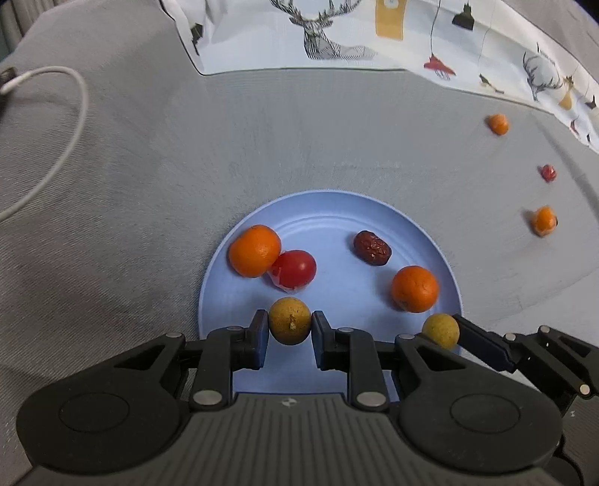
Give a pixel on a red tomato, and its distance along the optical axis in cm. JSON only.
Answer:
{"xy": [294, 268], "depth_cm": 18.7}

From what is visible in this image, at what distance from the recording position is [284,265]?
0.189 metres

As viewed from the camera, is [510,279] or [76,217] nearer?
[76,217]

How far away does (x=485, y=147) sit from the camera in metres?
0.320

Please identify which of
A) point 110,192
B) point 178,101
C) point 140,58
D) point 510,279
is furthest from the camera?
point 178,101

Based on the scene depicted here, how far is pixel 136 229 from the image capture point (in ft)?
0.566

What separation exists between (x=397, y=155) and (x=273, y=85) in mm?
189

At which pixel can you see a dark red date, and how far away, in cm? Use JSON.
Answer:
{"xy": [373, 248], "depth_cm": 21.3}

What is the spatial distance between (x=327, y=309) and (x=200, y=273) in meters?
0.096

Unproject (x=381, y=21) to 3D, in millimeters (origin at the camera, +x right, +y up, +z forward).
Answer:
(171, 434, 377)

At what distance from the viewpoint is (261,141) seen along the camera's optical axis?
277 mm

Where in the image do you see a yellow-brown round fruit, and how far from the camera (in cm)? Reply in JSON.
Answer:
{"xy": [290, 326], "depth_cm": 13.0}

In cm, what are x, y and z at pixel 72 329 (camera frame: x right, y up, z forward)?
(-11.3, -4.1, 10.6)

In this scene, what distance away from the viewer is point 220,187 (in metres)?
0.238

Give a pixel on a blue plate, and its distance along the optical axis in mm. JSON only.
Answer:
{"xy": [330, 209], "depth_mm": 228}

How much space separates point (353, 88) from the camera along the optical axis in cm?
33.8

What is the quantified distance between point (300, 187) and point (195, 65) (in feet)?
0.843

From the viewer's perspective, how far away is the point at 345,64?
14.33 inches

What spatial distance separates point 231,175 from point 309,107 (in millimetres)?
145

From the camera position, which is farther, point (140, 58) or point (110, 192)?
point (140, 58)

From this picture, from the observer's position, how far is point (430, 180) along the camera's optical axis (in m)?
0.277
